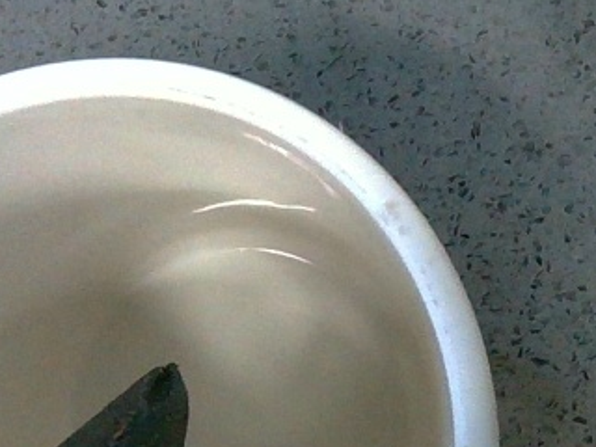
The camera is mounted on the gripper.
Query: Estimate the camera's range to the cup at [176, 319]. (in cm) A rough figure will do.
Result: 17
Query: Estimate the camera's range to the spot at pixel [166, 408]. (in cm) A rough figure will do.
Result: 10
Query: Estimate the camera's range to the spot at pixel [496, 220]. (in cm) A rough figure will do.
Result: 18
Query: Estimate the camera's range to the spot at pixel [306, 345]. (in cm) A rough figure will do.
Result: 16
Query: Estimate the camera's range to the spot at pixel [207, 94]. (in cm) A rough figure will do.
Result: 10
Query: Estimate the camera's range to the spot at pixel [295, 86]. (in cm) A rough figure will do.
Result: 19
